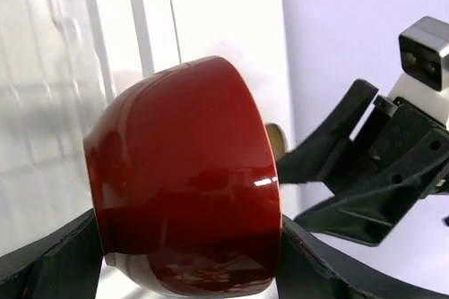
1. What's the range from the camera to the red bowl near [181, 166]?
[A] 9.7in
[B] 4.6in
B
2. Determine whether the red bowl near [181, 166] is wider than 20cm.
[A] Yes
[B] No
B
